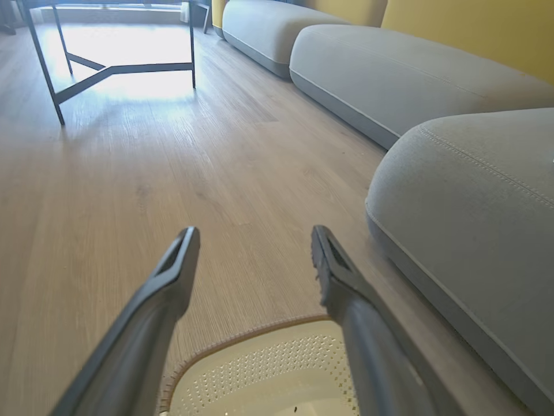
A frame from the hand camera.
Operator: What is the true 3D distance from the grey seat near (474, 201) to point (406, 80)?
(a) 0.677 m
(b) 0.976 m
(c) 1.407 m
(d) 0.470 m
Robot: (a)
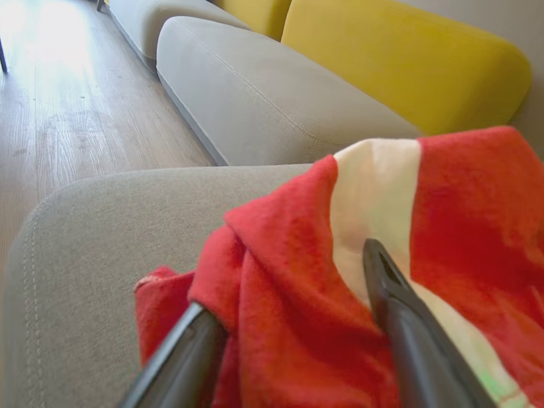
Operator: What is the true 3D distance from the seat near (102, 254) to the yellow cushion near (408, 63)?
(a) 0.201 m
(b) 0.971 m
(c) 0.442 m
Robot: (b)
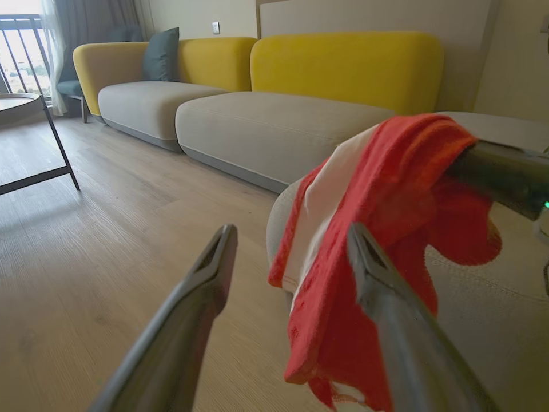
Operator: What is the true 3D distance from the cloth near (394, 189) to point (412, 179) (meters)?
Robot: 0.009 m
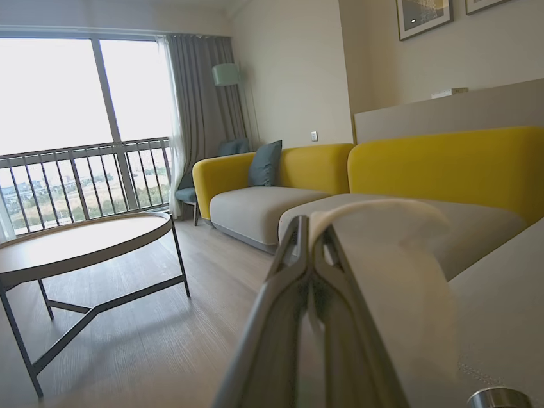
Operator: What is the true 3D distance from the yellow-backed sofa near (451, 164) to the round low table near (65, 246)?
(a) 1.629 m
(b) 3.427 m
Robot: (a)
